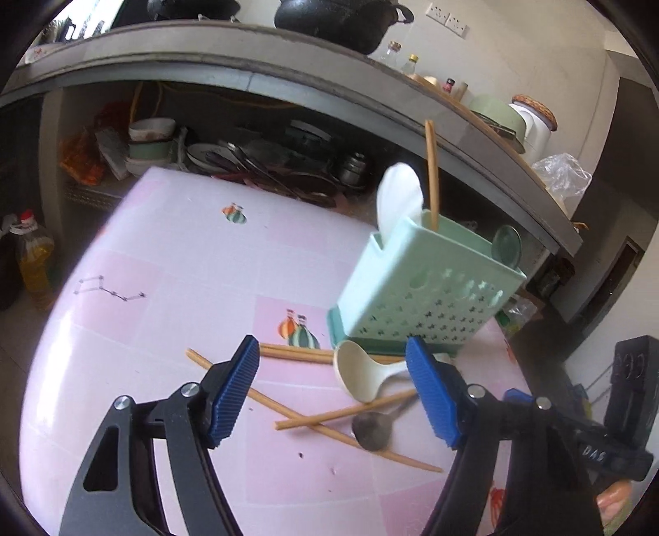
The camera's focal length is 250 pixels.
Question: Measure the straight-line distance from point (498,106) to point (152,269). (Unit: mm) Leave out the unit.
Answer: 810

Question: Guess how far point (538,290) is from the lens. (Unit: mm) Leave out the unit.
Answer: 3236

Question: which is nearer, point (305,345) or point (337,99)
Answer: point (305,345)

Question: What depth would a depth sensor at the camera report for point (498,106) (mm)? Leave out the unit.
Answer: 446

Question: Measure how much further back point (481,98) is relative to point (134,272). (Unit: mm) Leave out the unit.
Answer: 282

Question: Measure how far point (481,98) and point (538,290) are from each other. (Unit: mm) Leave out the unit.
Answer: 4235

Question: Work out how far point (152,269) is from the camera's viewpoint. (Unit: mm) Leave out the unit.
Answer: 210

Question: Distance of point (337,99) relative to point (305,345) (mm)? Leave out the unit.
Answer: 383

